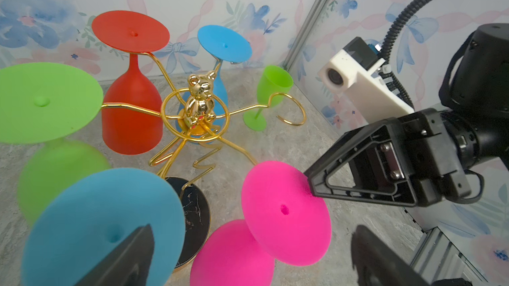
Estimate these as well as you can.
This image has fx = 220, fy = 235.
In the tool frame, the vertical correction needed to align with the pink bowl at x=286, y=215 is 2.2 in down.
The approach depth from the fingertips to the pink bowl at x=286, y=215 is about 2.2 in.
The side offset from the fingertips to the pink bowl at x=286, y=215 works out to 1.1 in right.
